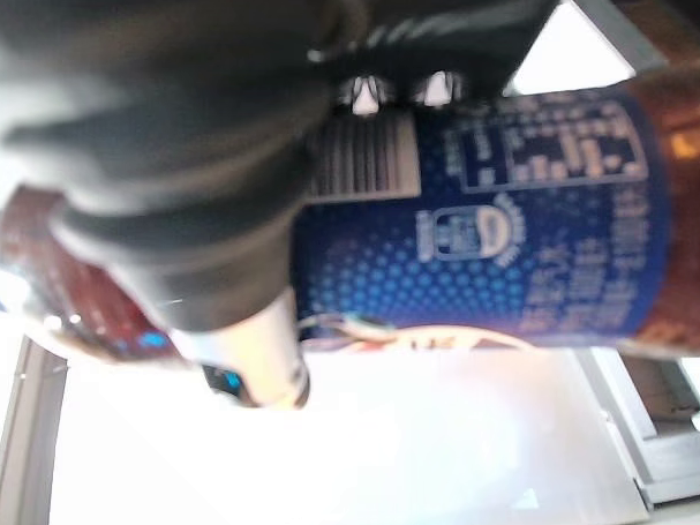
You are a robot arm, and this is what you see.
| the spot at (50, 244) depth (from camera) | 7.7 centimetres |
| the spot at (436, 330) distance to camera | 8.9 centimetres |
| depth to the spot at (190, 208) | 6.6 centimetres |
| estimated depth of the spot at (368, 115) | 8.8 centimetres |
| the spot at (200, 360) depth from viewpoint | 7.5 centimetres |
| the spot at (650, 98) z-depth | 8.3 centimetres |
